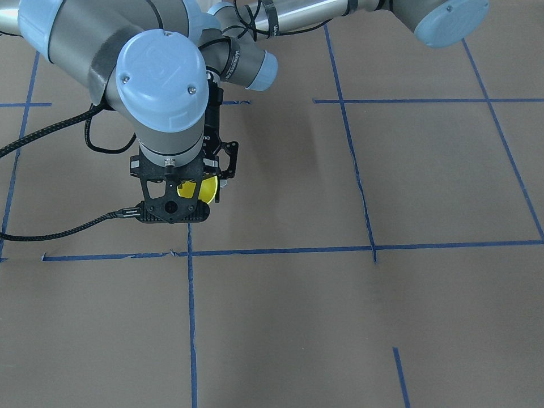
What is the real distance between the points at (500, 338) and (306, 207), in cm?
46.3
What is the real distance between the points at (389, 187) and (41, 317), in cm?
81.0
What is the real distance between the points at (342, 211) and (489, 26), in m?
0.80
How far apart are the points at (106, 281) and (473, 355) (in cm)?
74.9
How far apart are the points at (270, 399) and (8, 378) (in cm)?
48.5
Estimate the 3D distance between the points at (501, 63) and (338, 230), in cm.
73.8
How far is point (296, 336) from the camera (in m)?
0.78
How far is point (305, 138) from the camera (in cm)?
97.0
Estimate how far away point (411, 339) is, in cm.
78.0
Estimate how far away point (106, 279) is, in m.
0.81
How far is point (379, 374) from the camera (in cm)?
74.9
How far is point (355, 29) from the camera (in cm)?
113.2
